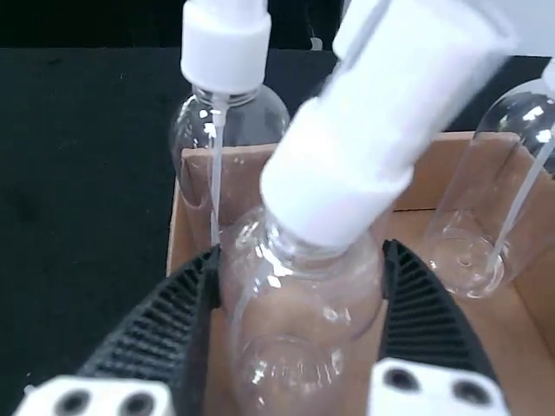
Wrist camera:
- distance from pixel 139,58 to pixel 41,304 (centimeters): 23
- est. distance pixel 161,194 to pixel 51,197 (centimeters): 7
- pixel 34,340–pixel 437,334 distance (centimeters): 19
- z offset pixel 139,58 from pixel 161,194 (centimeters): 10
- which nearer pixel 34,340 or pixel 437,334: pixel 437,334
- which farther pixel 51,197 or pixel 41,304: pixel 51,197
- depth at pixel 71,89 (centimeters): 32
